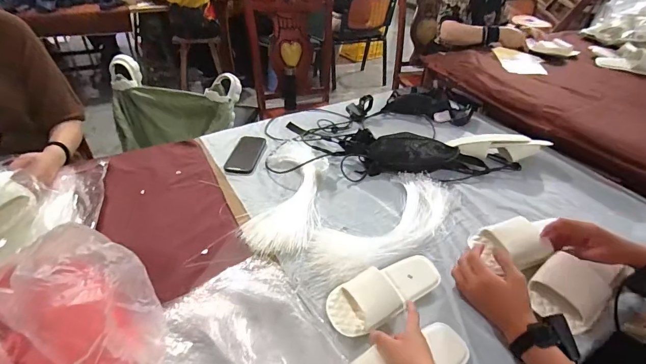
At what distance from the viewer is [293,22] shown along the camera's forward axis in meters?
1.537

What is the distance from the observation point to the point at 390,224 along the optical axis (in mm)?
767

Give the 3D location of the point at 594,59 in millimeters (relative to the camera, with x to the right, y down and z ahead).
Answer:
(1026, -464, 1316)

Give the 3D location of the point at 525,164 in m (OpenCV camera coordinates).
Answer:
(0.536, -0.047, 0.922)

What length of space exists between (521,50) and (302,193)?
44.31 inches

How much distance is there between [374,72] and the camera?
2781 mm

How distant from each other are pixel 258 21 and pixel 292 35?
16.3 centimetres

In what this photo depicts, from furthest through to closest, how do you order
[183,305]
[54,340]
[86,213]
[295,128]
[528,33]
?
1. [528,33]
2. [295,128]
3. [86,213]
4. [183,305]
5. [54,340]

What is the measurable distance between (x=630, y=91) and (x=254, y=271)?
128.6 centimetres

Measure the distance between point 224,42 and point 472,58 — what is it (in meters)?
1.924

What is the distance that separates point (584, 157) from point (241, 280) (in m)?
0.931

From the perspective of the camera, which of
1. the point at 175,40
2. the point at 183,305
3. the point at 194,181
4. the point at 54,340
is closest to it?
the point at 54,340

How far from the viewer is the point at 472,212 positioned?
0.813m

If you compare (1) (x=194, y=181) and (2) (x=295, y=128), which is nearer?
(1) (x=194, y=181)

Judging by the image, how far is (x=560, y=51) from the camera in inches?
51.56

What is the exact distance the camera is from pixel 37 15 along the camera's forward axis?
6.974 feet

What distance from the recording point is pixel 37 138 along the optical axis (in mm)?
948

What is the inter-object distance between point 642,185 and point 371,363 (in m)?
0.811

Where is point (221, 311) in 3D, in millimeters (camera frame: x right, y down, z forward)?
(-170, 217, 586)

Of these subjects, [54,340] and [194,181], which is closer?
[54,340]

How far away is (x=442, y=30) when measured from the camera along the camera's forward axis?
1445mm

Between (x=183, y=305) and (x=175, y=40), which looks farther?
(x=175, y=40)

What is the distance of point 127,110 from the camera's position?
1.249 m
